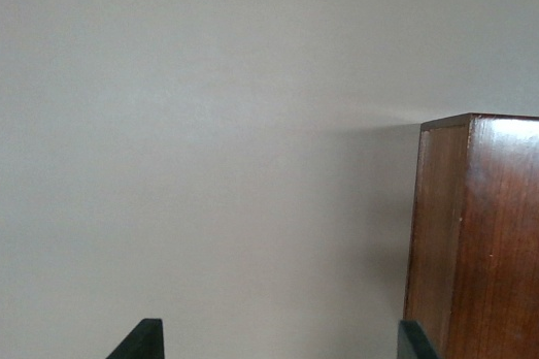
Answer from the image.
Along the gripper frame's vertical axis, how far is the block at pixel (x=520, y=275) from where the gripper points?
Down 5.5 centimeters.
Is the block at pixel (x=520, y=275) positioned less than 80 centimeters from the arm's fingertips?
Yes.
